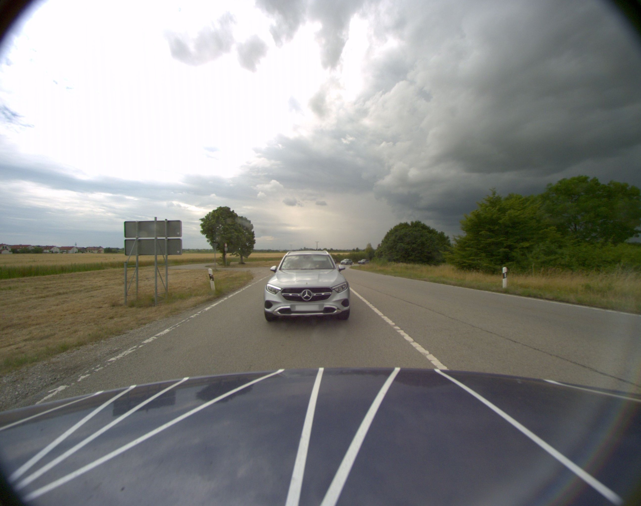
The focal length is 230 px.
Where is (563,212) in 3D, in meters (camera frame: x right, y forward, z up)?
(19.27, 17.96, 3.40)

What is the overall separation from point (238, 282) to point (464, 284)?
12.3 m

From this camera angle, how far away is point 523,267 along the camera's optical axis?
1521cm

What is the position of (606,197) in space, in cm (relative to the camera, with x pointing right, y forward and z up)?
(2157, 1706, 440)

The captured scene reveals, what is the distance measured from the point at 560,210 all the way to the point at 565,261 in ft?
24.3

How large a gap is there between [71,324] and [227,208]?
2749cm

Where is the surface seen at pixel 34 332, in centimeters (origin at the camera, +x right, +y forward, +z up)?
(-703, 552, -188)

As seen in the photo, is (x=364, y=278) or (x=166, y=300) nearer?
(x=166, y=300)

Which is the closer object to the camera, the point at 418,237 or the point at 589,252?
the point at 589,252

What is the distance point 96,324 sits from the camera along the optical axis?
584 centimetres

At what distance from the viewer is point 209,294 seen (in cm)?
826

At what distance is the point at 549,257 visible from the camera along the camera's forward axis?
14.6 metres

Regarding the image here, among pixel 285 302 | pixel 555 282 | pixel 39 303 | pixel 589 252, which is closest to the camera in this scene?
pixel 285 302

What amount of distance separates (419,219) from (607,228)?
28.8 meters

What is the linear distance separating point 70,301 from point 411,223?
45840mm

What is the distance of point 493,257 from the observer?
1813 cm

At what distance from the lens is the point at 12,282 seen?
46.0ft

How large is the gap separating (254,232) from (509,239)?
114ft

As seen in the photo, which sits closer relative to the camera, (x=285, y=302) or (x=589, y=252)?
(x=285, y=302)

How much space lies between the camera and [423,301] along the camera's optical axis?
7836 mm

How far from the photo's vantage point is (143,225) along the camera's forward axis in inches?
315

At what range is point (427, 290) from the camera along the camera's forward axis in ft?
34.1

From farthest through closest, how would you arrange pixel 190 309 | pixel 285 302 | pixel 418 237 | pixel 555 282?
pixel 418 237 → pixel 555 282 → pixel 190 309 → pixel 285 302
